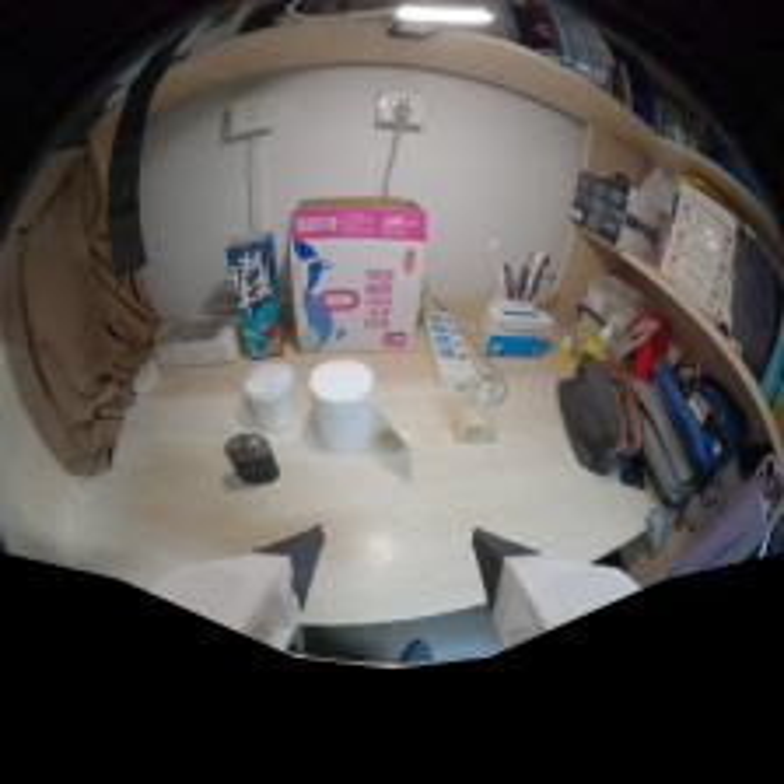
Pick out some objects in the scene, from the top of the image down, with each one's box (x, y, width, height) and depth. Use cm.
- pink and white box: [290, 200, 137, 154]; 46.0 cm
- blue and white box: [228, 234, 56, 126]; 41.6 cm
- blue and white box: [480, 298, 73, 59]; 56.2 cm
- white power strip: [424, 312, 52, 76]; 53.3 cm
- dark gray pouch: [560, 354, 80, 122]; 38.3 cm
- white cotton swab container: [245, 360, 53, 70]; 39.3 cm
- white paper roll: [308, 360, 102, 95]; 35.3 cm
- clear glass bottle: [452, 374, 45, 70]; 41.9 cm
- black container: [224, 434, 56, 49]; 33.0 cm

